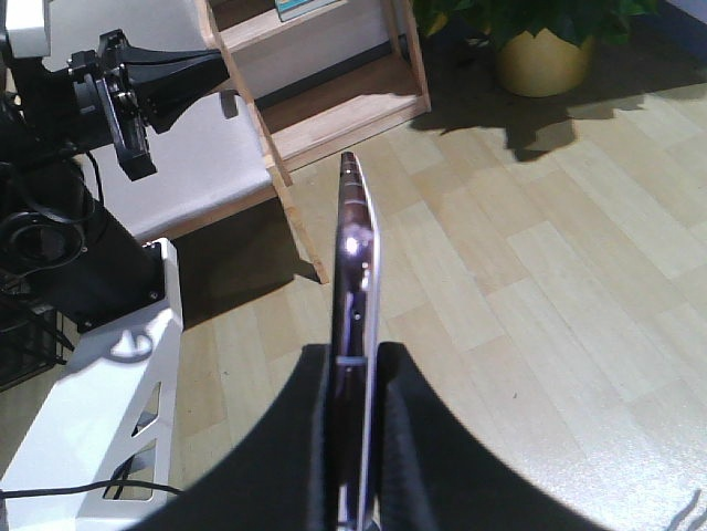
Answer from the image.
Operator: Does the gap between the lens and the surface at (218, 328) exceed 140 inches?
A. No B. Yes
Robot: A. No
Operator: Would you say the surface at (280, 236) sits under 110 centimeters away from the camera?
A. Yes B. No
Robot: B. No
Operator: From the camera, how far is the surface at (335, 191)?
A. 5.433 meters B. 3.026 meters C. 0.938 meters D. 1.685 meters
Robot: D. 1.685 meters
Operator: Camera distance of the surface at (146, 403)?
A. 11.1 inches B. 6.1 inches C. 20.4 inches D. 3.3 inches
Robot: C. 20.4 inches
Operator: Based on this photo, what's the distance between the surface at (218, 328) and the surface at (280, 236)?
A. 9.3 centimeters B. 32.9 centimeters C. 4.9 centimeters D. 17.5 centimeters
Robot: B. 32.9 centimeters
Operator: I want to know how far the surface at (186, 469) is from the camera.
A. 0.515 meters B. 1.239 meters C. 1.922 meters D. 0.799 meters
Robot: B. 1.239 meters
